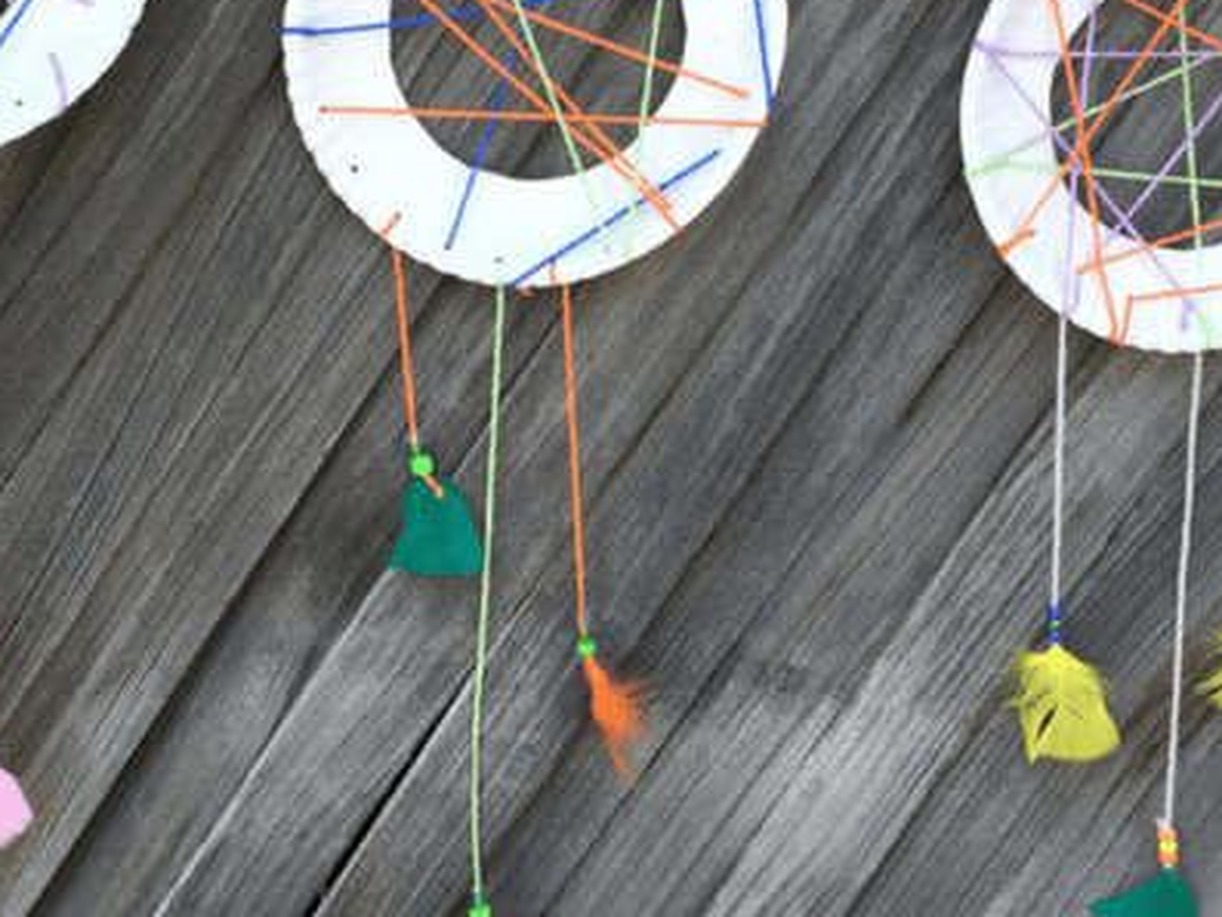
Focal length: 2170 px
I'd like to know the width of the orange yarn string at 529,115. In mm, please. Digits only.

3

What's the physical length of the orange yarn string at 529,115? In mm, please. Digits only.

199

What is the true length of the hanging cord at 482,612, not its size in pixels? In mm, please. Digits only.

306

